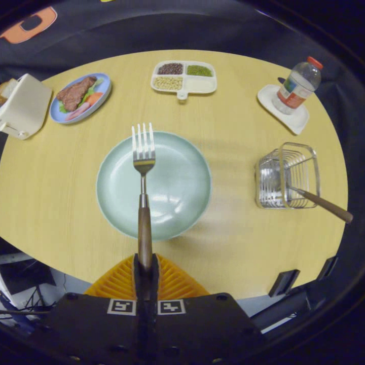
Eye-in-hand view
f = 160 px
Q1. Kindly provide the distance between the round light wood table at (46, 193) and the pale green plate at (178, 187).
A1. 316 mm

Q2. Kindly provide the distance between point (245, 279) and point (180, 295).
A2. 255 mm

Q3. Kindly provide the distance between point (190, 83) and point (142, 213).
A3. 358 mm

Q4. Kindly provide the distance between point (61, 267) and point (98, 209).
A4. 217 mm

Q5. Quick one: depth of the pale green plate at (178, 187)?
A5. 284 mm

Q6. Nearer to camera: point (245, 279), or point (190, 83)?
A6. Point (245, 279)

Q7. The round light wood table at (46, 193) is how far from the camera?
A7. 293 mm

